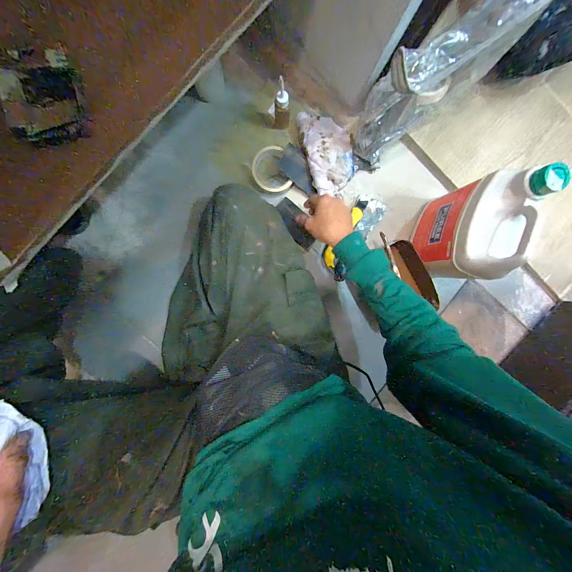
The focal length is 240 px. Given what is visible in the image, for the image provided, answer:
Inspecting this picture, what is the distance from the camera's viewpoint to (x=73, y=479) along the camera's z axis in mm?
295

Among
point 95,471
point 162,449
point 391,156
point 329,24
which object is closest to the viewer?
point 95,471

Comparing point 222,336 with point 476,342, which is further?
point 476,342

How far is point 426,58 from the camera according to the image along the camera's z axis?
1.107 feet

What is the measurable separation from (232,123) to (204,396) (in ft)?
1.864

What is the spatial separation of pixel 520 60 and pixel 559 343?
62.4 cm

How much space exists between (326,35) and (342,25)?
30mm

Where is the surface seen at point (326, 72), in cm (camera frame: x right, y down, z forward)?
(8.4, -44.1, 50.3)

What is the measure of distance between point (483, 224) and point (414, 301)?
0.188 meters

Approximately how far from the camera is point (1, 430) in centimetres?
25.7

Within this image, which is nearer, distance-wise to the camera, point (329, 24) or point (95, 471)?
point (95, 471)

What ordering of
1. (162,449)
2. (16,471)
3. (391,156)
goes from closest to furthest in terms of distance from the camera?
(16,471)
(162,449)
(391,156)

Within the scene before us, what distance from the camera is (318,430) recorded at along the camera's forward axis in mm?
358

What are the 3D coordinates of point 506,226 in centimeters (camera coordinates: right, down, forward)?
(35.9, -9.7, 39.8)

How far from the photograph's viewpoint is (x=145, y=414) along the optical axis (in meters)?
0.384

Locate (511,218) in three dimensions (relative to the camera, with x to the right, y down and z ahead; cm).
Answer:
(36.1, -10.9, 39.1)

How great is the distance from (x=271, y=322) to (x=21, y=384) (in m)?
0.321

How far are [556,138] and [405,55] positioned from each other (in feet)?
1.705

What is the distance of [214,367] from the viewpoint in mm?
425

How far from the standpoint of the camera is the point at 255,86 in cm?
52.7

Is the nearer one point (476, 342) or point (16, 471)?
point (16, 471)

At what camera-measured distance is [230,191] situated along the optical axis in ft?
1.416

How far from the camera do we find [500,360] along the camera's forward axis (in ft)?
1.973
